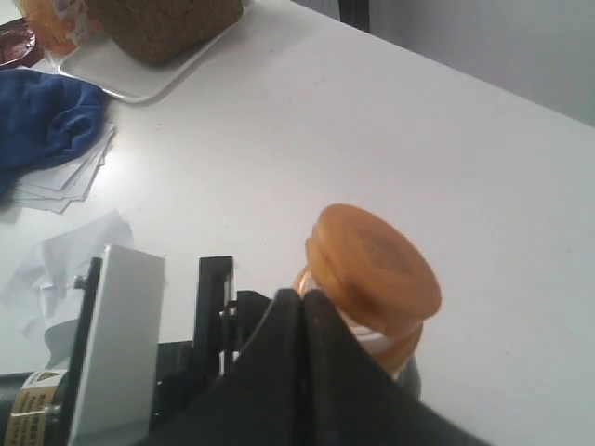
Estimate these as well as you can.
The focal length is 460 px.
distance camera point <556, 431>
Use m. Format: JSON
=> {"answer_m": 0.305}
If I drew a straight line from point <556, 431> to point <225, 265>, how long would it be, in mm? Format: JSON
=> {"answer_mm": 246}
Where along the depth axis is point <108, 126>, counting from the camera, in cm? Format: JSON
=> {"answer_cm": 51.7}
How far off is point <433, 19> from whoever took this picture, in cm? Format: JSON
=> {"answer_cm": 104.0}
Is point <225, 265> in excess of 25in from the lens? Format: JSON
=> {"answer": false}
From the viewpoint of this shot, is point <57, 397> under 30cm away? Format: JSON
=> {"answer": true}
